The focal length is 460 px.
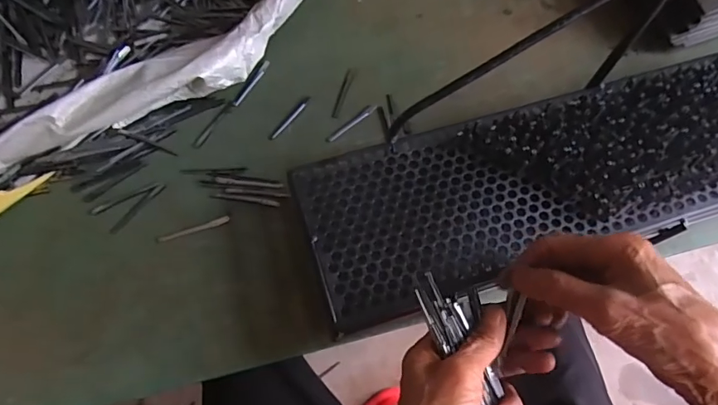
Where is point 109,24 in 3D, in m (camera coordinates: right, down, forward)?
(-0.284, -0.202, 0.524)

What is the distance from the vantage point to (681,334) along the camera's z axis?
9.79 inches

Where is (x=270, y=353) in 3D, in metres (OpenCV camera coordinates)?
(-0.077, 0.132, 0.401)

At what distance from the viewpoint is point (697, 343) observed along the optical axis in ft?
0.804

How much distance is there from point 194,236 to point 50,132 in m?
0.158

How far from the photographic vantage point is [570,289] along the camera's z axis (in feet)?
0.936

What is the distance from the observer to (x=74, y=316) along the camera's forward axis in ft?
1.347

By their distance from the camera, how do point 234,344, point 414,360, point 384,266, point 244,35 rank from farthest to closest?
point 244,35, point 234,344, point 384,266, point 414,360

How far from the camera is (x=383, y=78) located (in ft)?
1.706

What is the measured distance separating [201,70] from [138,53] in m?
0.119

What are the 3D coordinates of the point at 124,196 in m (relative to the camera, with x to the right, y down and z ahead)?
(-0.232, -0.006, 0.457)

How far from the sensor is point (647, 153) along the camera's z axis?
1.271ft

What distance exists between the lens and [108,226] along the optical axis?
0.441 meters

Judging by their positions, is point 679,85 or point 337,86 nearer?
point 679,85

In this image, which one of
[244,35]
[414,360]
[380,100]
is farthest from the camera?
[380,100]

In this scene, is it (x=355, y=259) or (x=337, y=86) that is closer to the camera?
(x=355, y=259)

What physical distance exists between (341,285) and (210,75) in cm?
23.8

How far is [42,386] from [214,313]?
14.9cm

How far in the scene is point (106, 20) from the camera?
524mm

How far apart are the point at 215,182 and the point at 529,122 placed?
301 mm

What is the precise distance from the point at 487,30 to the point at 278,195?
320mm

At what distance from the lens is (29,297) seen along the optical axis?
416mm
